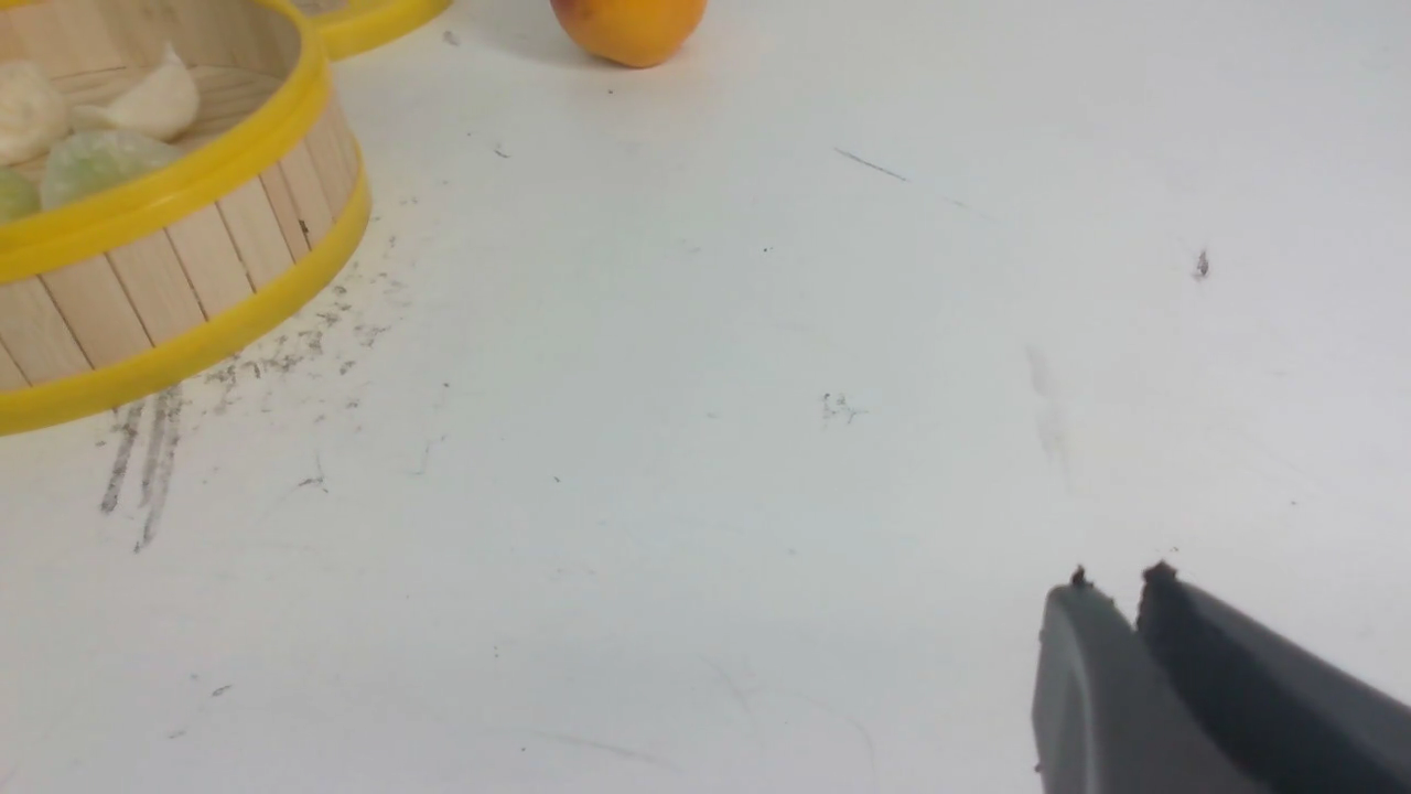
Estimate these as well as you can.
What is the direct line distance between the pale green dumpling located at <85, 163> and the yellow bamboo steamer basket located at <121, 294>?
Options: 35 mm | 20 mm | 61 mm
61 mm
